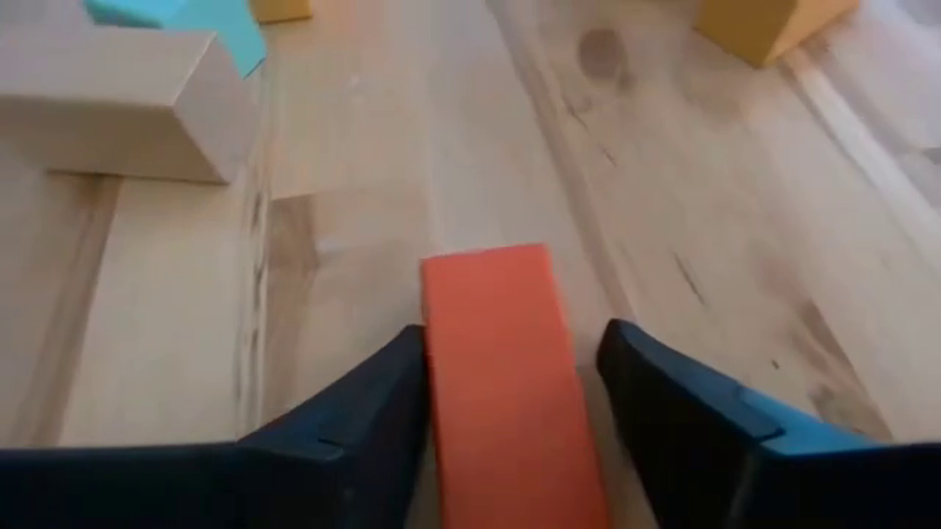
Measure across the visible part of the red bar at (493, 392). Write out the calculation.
Physical size ≈ 2.5 cm
Edges: (431, 398), (580, 385)
Size in the image = √((580 - 431)² + (398 - 385)²) = 150 px
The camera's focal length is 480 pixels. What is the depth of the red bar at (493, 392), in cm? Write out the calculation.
Distance from the camera = focal length · physical size / size in the image = 480 · 2.5 / 150 = 8.0 cm
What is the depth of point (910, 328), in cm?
9.1
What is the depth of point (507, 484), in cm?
7.3
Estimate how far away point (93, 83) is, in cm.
9.9
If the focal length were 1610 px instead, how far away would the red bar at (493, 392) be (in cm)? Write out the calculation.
Distance from the camera = focal length · physical size / size in the image = 1610 · 2.5 / 150 = 26.8 cm
